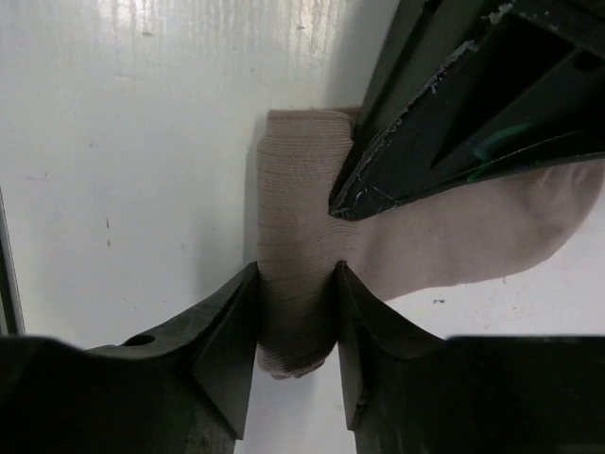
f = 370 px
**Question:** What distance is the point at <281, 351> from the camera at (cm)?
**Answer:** The point at <281, 351> appears at a camera distance of 13.8cm.

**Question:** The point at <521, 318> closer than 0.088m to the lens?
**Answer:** nope

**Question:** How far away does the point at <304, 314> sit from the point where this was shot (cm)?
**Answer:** In camera coordinates, the point at <304, 314> has a depth of 13.7cm.

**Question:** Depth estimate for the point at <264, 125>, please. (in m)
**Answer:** The distance from the camera to the point at <264, 125> is 0.138m.

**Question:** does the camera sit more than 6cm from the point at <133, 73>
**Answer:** yep

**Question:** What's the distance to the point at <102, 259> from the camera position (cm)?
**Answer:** The estimated depth of the point at <102, 259> from the camera is 14.2cm.

